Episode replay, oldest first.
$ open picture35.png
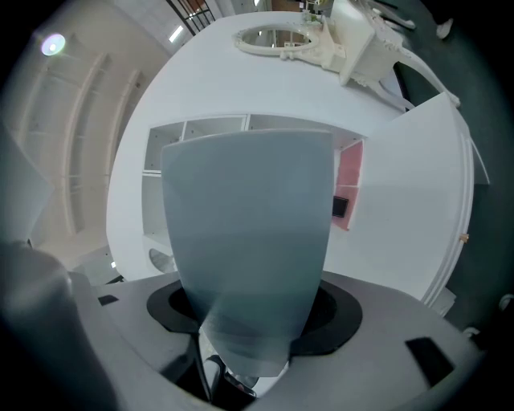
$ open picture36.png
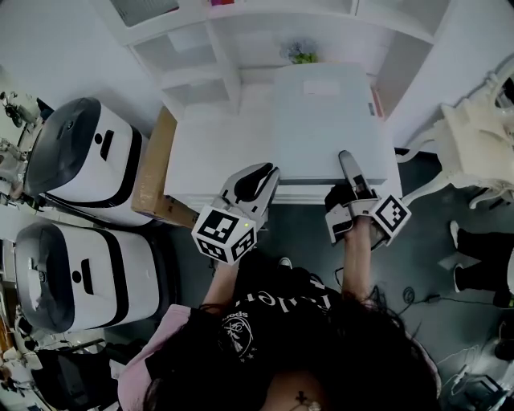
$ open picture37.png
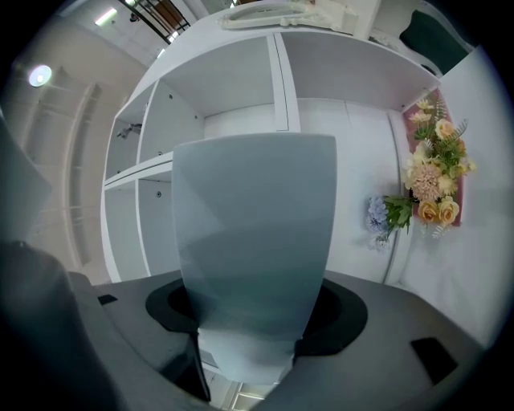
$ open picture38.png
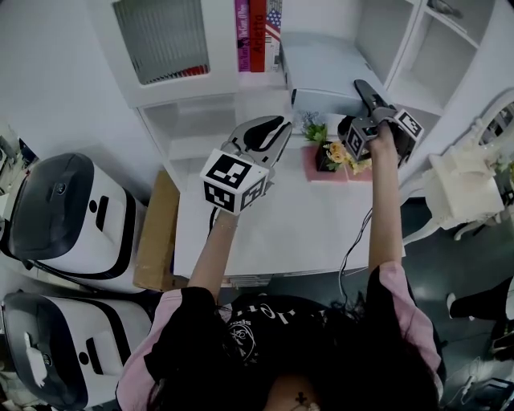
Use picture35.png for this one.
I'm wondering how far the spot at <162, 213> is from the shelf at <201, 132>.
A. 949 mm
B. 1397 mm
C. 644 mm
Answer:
C
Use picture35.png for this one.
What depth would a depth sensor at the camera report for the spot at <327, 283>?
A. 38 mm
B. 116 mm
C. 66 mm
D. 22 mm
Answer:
C
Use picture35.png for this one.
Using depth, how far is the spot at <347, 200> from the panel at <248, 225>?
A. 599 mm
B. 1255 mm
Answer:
A
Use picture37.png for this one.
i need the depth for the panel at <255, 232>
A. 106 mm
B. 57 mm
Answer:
B
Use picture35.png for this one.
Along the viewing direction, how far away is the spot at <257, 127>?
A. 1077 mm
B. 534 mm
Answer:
B
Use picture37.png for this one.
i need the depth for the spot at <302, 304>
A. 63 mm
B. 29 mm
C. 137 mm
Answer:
A
